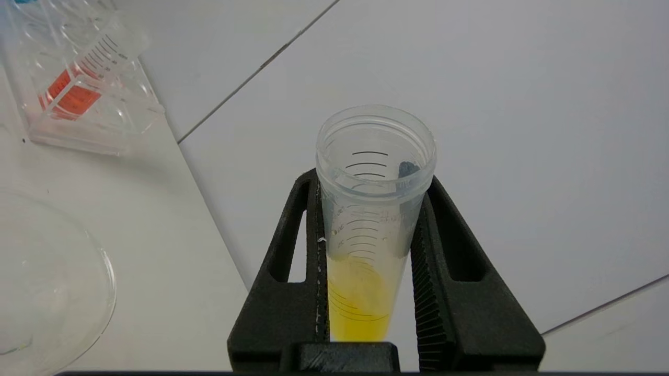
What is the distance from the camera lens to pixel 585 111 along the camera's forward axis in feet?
0.956

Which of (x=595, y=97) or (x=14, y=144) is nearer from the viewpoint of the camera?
(x=14, y=144)

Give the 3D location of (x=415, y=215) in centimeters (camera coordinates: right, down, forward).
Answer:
(2.4, 0.7, 10.6)

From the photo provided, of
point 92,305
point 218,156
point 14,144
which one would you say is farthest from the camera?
point 218,156

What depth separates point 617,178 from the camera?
282 millimetres

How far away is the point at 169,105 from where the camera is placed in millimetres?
460

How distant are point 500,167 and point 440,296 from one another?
0.271m

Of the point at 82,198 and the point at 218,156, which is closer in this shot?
the point at 82,198

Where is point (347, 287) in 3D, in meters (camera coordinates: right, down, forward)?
(0.004, 0.034, 0.122)

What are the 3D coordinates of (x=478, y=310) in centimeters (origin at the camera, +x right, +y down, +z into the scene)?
(3.1, 2.6, 7.4)

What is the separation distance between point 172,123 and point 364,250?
432mm

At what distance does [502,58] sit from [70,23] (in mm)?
399

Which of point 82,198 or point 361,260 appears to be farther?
point 82,198

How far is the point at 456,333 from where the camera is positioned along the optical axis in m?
0.070

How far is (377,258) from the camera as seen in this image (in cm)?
11.1

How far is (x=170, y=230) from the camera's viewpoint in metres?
0.348

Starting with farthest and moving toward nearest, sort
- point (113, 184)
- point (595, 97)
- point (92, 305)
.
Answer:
point (113, 184) → point (595, 97) → point (92, 305)

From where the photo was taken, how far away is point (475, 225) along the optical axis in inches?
12.63

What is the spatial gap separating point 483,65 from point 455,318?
1.025 feet

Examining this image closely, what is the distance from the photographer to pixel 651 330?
0.270 meters

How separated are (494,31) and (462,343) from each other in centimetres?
33.5

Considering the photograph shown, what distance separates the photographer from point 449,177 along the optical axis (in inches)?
13.03

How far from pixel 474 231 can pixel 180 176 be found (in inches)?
13.34
